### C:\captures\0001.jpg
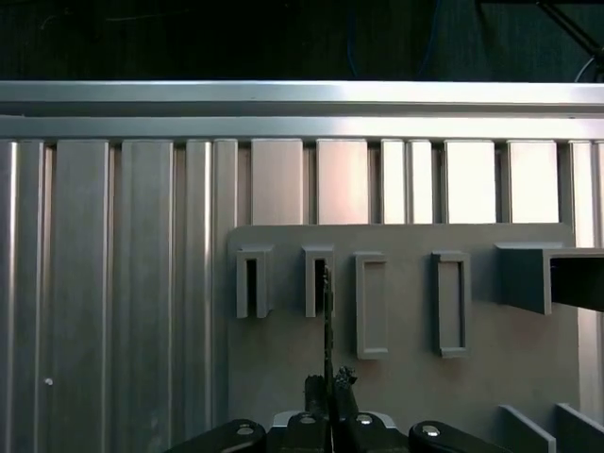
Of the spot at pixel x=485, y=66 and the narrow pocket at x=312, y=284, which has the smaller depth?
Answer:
narrow pocket at x=312, y=284
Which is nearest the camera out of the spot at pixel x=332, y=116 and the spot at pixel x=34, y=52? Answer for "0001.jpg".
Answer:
spot at pixel x=332, y=116
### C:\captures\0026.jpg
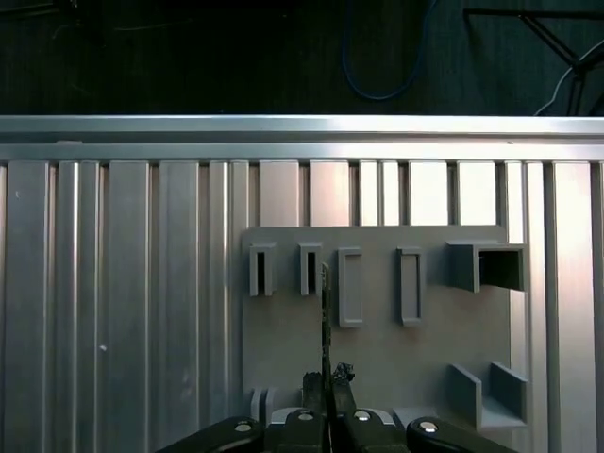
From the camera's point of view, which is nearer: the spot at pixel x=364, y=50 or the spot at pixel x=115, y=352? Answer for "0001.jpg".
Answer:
spot at pixel x=115, y=352
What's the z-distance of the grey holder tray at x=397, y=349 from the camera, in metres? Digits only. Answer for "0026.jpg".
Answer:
0.287
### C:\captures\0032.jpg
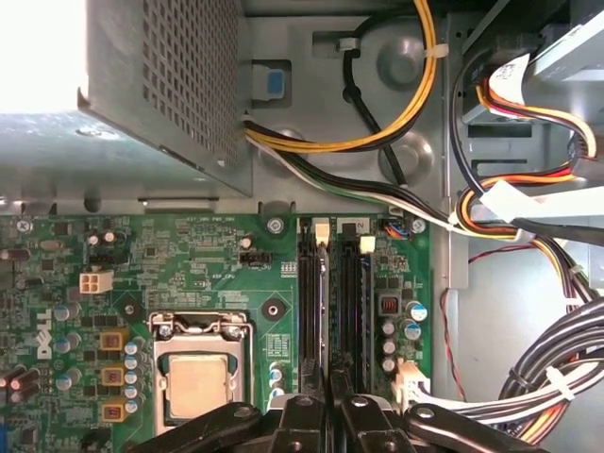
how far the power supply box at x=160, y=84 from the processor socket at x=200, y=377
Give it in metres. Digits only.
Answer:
0.152
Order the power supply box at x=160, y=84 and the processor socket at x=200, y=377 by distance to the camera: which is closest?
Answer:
power supply box
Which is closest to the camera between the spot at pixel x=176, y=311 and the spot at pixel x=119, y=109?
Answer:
spot at pixel x=119, y=109
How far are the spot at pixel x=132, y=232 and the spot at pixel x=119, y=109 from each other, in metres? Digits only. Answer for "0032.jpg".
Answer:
0.147
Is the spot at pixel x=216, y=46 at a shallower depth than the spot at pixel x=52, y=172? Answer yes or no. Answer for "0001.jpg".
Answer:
no
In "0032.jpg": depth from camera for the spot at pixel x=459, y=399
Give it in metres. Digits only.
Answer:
0.200
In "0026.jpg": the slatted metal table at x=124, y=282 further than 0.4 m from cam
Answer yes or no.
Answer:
no
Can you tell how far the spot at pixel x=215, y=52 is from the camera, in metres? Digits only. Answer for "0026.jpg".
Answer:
1.095
